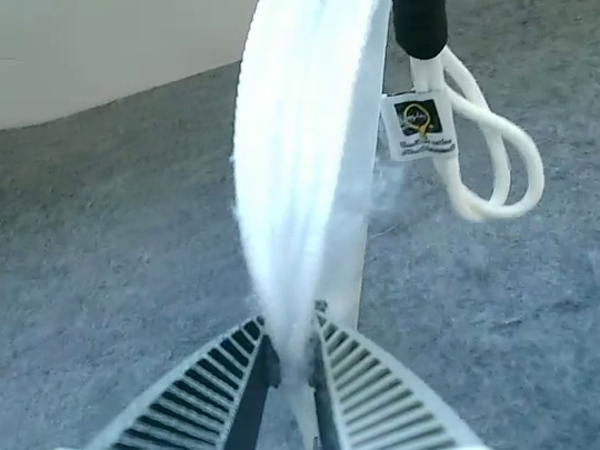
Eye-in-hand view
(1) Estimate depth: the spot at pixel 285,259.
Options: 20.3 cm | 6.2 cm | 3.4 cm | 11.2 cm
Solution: 11.2 cm
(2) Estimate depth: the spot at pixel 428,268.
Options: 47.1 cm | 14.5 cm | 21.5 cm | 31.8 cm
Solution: 31.8 cm
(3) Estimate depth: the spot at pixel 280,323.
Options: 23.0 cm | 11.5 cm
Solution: 11.5 cm
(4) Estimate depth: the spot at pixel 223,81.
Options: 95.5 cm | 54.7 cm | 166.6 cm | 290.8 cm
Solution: 54.7 cm
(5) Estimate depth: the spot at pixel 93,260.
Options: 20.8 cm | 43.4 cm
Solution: 43.4 cm
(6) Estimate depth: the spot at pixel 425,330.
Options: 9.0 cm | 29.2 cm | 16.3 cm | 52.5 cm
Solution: 29.2 cm
